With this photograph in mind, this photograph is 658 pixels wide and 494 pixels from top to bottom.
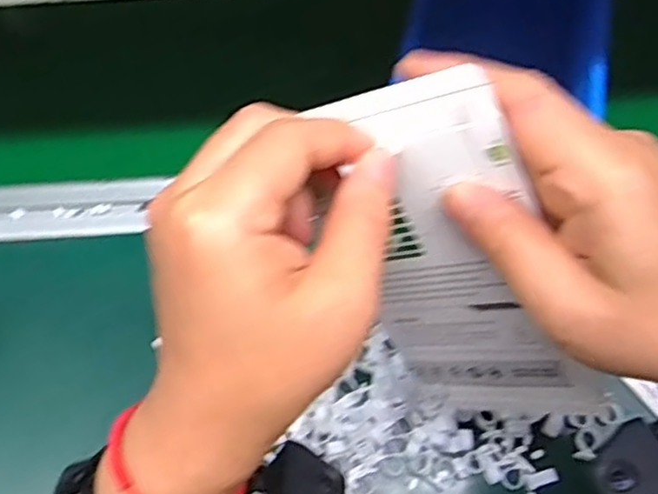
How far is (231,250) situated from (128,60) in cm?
51.1

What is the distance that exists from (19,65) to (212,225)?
503 millimetres

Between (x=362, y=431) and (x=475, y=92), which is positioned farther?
(x=362, y=431)

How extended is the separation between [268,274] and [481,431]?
25.7 centimetres

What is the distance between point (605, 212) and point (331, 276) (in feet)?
0.28

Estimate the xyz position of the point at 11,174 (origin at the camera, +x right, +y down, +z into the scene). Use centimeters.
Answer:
(-29.8, -6.8, 64.4)

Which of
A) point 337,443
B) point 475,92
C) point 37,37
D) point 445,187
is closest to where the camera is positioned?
point 475,92

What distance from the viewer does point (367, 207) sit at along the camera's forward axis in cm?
22.4

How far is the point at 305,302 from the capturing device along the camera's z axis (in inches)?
8.31

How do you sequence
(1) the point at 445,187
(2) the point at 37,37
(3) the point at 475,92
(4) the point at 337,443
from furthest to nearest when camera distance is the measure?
(2) the point at 37,37
(4) the point at 337,443
(1) the point at 445,187
(3) the point at 475,92

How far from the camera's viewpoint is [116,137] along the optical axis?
68.0 cm

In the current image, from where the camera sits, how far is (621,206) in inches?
8.17

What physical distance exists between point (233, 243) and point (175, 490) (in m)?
0.09

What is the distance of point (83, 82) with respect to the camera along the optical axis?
25.37 inches

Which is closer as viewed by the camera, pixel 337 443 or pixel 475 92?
pixel 475 92

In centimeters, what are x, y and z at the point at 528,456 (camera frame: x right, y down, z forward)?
(11.7, 12.3, 40.9)

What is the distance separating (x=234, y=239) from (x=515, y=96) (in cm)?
10.0

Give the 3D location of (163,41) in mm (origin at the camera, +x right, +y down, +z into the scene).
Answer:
(-156, -194, 650)

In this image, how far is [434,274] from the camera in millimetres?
284

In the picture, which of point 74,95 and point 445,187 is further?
point 74,95

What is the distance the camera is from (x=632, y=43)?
605 mm

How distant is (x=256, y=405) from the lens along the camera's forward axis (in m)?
0.21

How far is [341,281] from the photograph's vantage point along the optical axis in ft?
0.71
